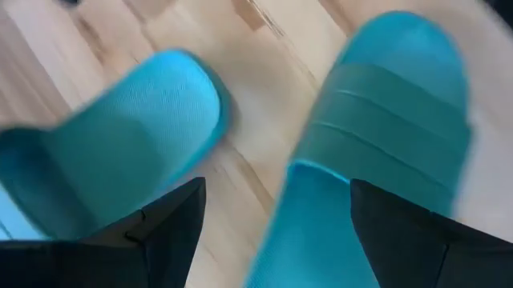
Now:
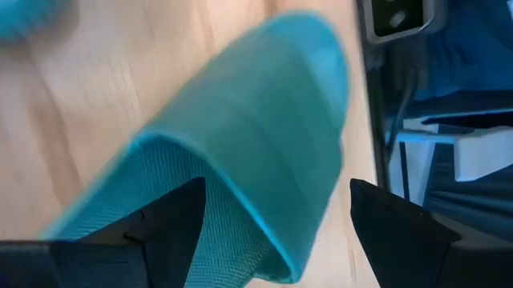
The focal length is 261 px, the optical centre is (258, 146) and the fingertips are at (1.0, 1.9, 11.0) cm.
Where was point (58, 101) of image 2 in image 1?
[247, 160]
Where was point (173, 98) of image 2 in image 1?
[301, 136]
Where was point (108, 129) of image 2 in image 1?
[276, 166]
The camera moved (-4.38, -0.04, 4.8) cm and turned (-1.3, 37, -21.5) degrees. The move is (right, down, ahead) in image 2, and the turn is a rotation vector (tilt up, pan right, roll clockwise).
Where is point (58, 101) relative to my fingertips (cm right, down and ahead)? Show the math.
Match in image 1: (247, 160)
Lens distortion: small, but the parallax is too slight for a reliable depth
Estimated depth ≈ 11.7 cm
Right of the camera ≈ -9.1 cm
Down from the camera ≈ -2.1 cm
From the fingertips = (right, down, depth) - fingertips = (-9.1, -2.1, 11.7) - (1.0, 1.9, 11.0) = (-10.1, -4.0, 0.7) cm
Would closing now pinch that exact spot? no
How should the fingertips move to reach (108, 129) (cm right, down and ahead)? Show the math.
Match in image 1: (276, 166)
Lens distortion: small
Corrected for the turn = (276, 166) rotated by (1.3, -37, 21.5) degrees = (83, 133)
Shift in x = 83 - 108 = -25 px
Pixels from centre = 83 - 258 = -175 px
Depth = (focal length · move right - pixels from centre · move ahead) / shift = (261 · (-4.38) - (-175) · 4.8) / (-25) = (-1143.18 - (-840)) / (-25) = -303.18 / (-25) = 12.1 cm
Right of the camera = (x - centre x) · depth / focal length = (108 - 258) · 12.1 / 261 = -7.0 cm
Down from the camera = (y - centre y) · depth / focal length = (129 - 146) · 12.1 / 261 = -0.8 cm
From the fingertips = (right, down, depth) - fingertips = (-7.0, -0.8, 12.1) - (1.0, 1.9, 11.0) = (-8.0, -2.7, 1.1) cm
Would closing now pinch that exact spot? no
